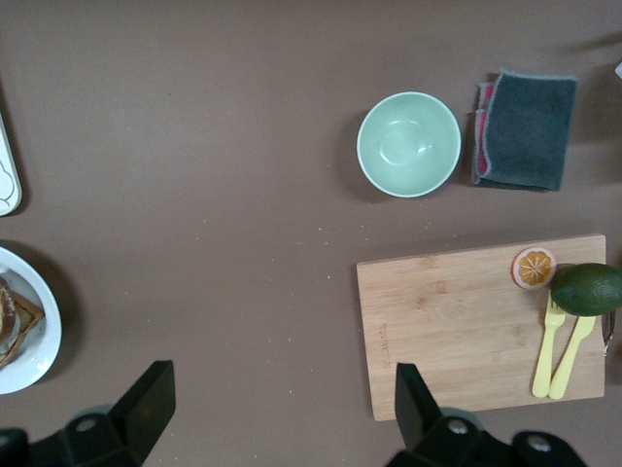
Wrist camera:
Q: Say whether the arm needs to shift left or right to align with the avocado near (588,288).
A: Right
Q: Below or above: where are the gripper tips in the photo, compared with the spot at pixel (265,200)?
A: Below
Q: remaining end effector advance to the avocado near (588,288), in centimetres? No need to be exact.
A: Approximately 27 centimetres
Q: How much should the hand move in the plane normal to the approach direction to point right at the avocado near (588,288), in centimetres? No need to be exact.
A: Right 34 centimetres and down 4 centimetres
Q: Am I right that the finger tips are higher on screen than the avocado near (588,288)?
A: No
